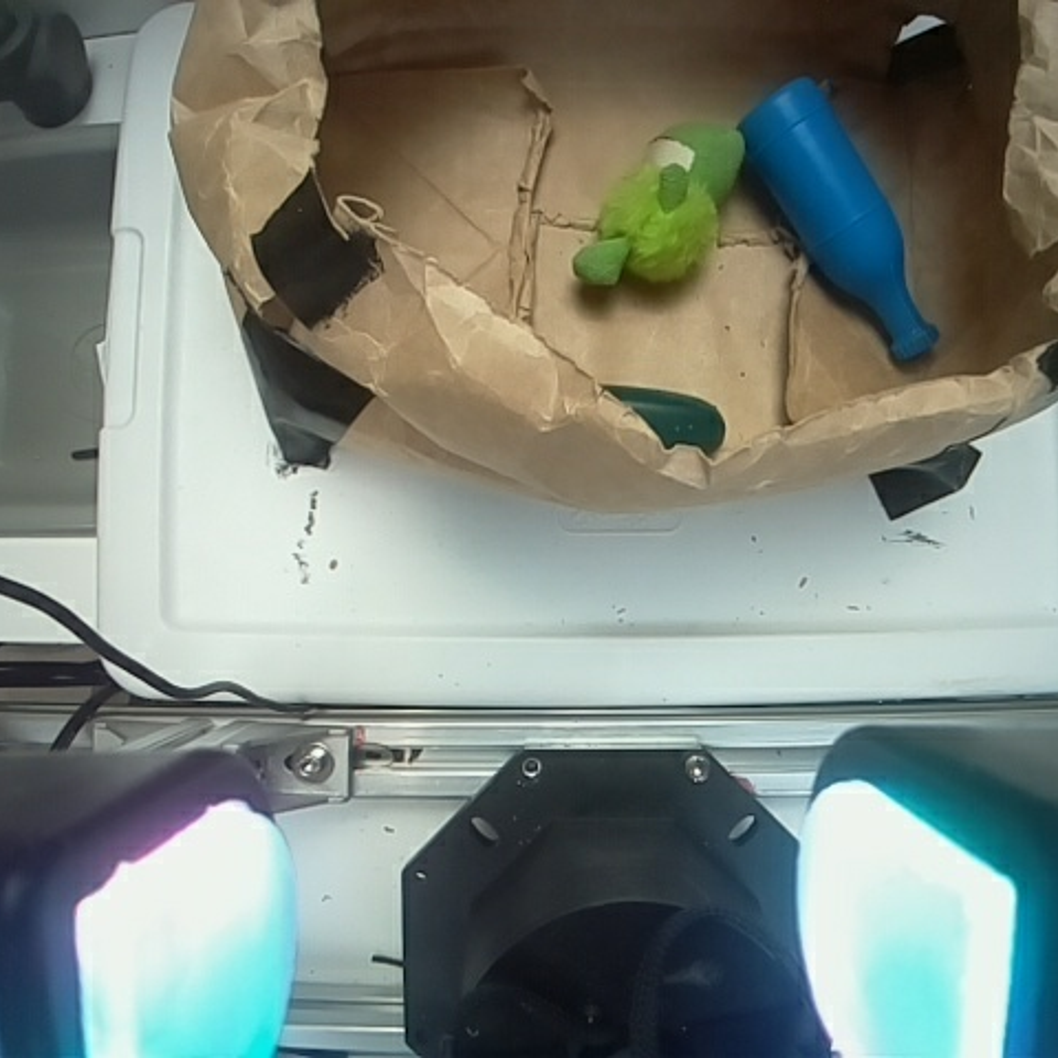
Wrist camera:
- To reach the blue bottle located at (x=803, y=155) from the image centre, should the gripper move away from or towards the image's right edge?
- Towards.
- If the blue bottle located at (x=803, y=155) were dragged vertically to the bottom of the photo, would the bottom-right quarter contain it?
- Yes.
